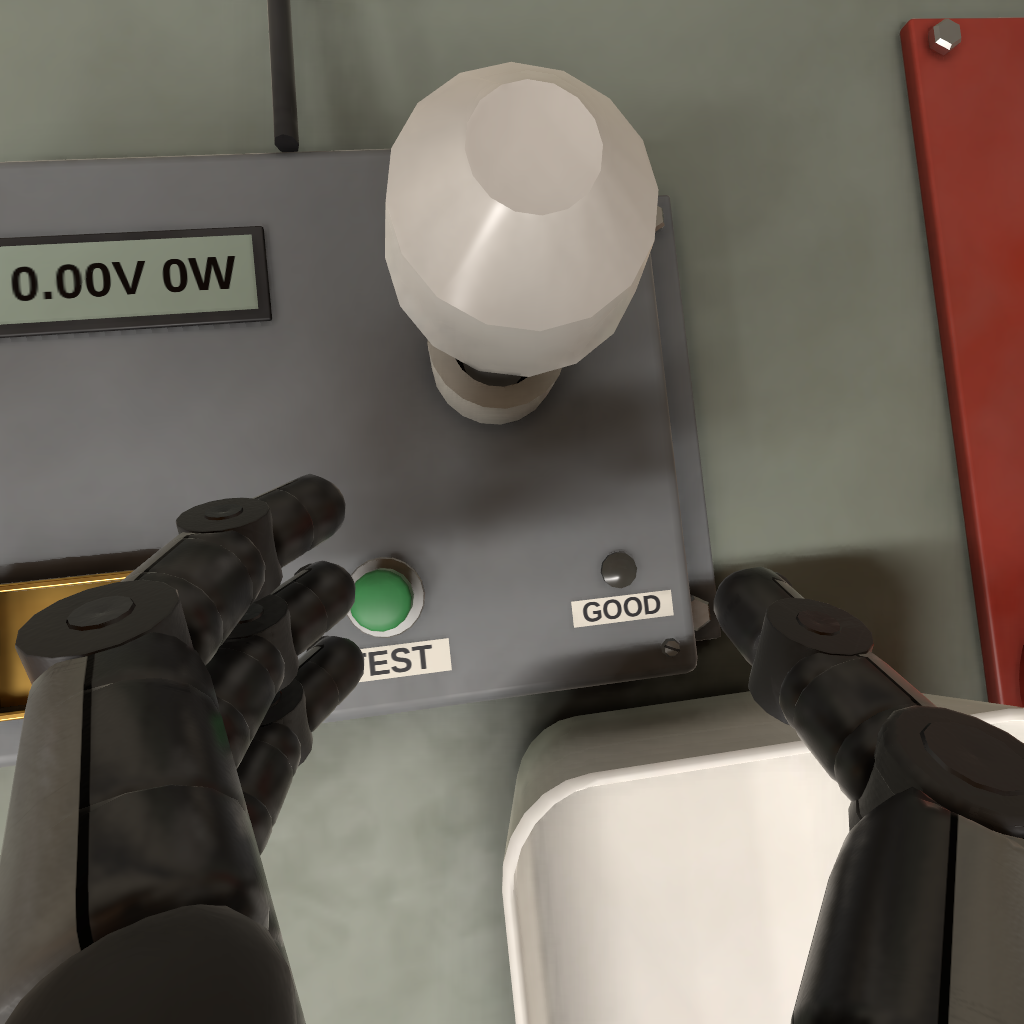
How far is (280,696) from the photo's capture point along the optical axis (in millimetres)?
120

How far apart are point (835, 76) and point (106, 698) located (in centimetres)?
38.3

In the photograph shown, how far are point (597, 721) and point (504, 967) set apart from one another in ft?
0.40

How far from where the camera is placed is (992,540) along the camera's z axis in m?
0.26

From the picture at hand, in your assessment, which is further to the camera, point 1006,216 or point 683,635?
point 1006,216

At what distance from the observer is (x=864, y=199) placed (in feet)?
0.88

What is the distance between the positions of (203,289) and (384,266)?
0.07 metres

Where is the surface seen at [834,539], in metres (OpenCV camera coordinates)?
(0.158, 0.013, 0.258)

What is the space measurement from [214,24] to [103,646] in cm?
30.9

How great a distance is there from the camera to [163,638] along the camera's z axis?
0.220 ft

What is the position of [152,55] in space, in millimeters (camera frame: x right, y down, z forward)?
(-161, -205, 237)

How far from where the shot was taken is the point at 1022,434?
0.857 feet

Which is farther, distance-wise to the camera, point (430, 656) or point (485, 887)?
point (485, 887)

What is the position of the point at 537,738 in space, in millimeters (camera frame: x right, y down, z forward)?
(11, 99, 231)

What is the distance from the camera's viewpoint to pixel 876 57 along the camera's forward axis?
0.27 metres

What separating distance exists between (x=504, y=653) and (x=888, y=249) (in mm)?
277

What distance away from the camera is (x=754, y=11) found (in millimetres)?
266

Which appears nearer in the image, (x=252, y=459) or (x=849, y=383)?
(x=252, y=459)

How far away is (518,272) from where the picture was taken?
0.314 ft

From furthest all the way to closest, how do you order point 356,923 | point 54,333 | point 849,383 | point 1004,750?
point 849,383, point 356,923, point 54,333, point 1004,750

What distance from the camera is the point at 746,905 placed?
9.55 inches

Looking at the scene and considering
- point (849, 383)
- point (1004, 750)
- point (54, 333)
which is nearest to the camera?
point (1004, 750)

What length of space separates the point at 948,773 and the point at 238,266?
23.9cm
